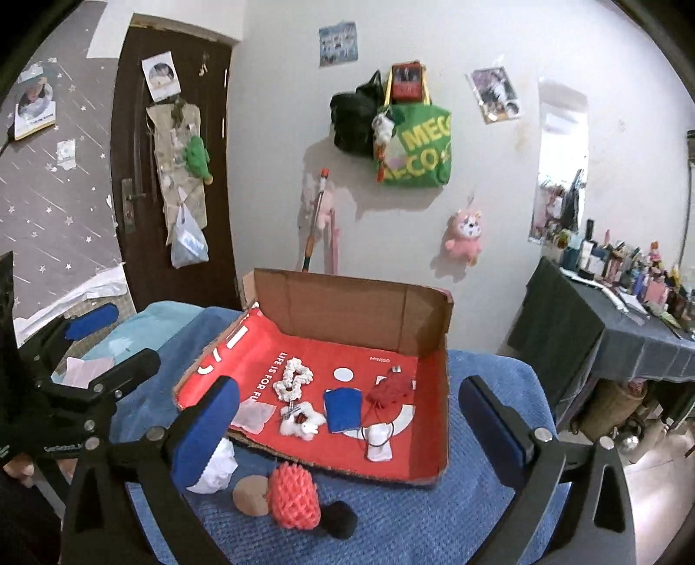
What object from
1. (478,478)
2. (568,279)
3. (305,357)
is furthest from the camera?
(568,279)

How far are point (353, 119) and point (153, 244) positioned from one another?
1.104 meters

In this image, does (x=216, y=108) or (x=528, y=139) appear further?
(x=216, y=108)

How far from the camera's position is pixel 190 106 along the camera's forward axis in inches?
37.13

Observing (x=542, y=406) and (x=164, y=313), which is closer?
(x=542, y=406)

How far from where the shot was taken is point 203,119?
1084 mm

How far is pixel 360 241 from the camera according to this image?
136.7 cm

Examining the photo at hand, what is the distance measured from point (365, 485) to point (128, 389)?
0.884 ft

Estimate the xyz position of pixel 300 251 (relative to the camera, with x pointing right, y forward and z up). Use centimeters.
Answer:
(-27.8, 151.6, 28.8)

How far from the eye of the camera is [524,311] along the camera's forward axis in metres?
1.200

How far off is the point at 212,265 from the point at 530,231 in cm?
179.6

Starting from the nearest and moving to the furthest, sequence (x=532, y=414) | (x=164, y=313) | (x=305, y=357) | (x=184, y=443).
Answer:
(x=184, y=443), (x=532, y=414), (x=305, y=357), (x=164, y=313)

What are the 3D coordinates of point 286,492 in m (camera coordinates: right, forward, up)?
(-0.061, 0.208, -0.188)

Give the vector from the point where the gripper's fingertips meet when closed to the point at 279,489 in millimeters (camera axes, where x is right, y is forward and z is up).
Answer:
(-70, 83, -152)

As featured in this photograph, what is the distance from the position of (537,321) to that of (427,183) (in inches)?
32.32

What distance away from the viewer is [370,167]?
1174 mm

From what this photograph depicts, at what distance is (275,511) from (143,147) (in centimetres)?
142.2

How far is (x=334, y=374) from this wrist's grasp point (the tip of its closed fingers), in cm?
30.9

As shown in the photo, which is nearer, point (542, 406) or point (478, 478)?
point (478, 478)

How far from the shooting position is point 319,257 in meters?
1.464

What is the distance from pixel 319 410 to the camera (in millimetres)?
361

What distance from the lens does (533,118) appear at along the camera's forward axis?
0.788 metres

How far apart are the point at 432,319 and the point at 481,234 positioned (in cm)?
94.5

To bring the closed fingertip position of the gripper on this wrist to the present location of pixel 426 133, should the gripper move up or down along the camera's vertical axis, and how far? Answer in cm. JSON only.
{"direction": "up", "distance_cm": 71.4}

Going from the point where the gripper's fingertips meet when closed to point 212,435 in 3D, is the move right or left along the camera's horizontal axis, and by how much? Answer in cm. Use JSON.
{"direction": "left", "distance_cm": 5.0}

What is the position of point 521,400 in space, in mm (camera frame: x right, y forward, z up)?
(294, 359, -167)

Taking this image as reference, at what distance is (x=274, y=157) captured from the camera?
129.2 cm
